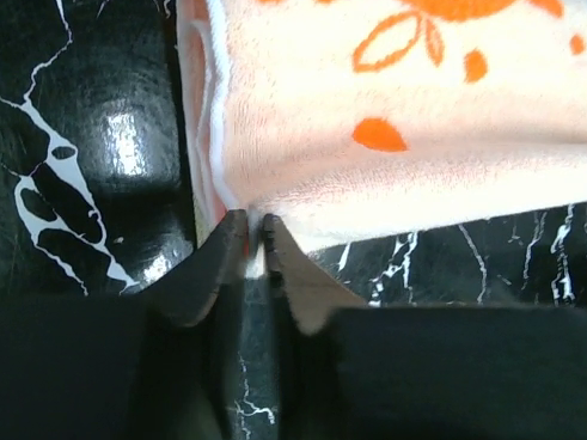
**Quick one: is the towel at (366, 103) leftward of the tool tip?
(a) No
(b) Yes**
(a)

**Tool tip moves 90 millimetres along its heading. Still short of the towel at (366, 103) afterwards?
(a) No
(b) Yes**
(a)

